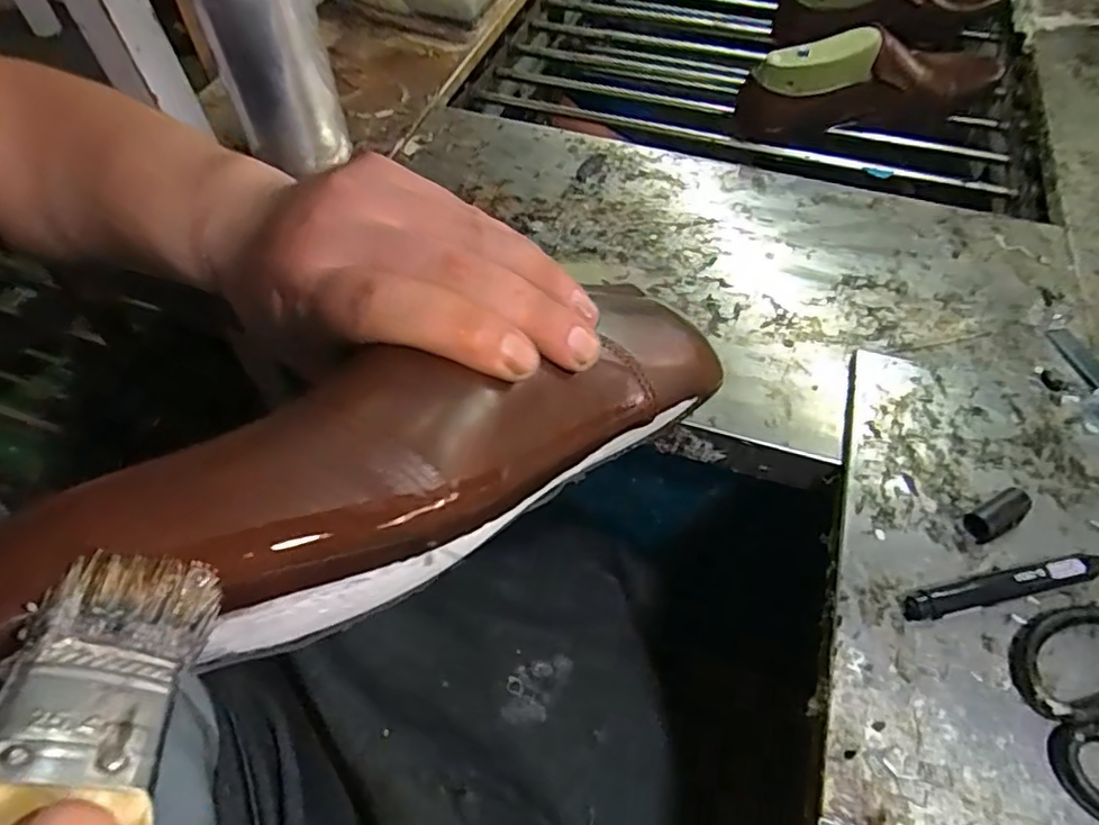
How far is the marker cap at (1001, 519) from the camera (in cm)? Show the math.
Opposite edges: (968, 534), (1029, 495)
Real size ≈ 4.2 cm
Size in pixels = √((1029 - 968)² + (534 - 495)²) = 72 px
Focal length ≈ 640 px
Depth = focal length × real size / size in pixels = 640 × 4.2 / 72 = 37.3 cm
